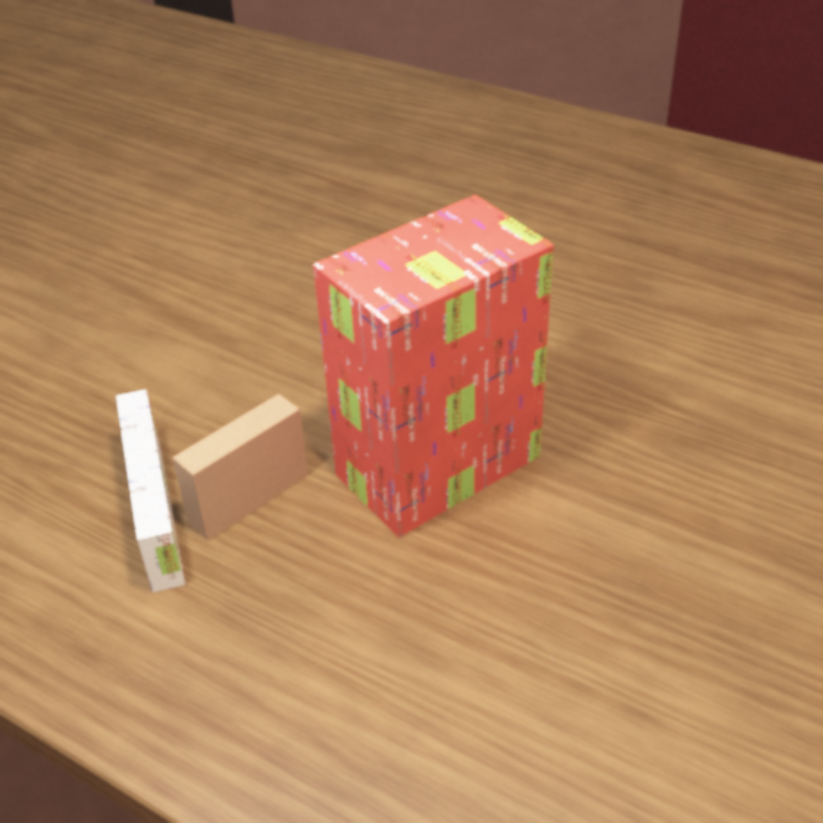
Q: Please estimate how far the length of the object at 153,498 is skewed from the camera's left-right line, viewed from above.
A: 74°
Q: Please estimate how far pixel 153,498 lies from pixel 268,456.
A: 3.4 inches
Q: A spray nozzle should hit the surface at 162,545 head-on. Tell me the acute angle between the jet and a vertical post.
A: 90°
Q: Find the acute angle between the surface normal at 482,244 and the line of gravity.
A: 0°
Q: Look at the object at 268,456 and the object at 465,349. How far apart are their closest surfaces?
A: 0.8 inches
